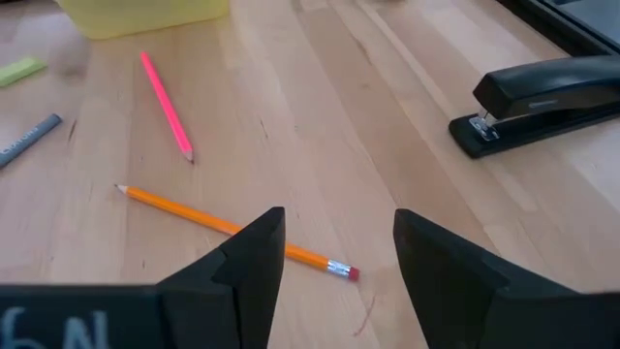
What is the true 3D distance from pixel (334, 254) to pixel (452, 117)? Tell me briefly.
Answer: That's roughly 16.0 centimeters.
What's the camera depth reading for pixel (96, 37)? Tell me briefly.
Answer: Roughly 35.7 centimeters.
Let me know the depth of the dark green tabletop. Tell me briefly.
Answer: The camera can't see the dark green tabletop from here.
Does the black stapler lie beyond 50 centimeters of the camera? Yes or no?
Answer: no
